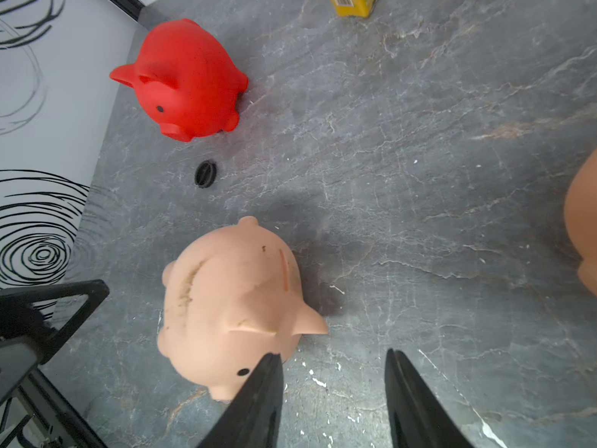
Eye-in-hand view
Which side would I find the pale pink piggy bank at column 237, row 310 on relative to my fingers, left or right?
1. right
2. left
2.
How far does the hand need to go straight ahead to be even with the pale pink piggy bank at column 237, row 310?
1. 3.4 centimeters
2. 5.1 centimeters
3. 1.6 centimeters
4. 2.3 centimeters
2.
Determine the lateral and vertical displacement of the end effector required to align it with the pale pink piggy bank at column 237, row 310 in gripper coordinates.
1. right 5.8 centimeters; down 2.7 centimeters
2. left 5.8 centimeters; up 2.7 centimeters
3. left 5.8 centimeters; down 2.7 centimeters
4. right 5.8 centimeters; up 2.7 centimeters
3.
